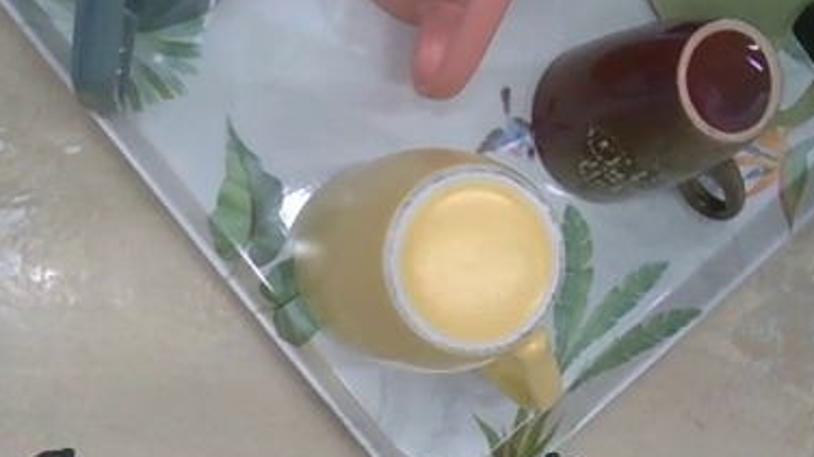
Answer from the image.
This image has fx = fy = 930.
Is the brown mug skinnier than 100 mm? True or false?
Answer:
True
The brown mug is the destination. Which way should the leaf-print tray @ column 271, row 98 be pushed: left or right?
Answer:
Right
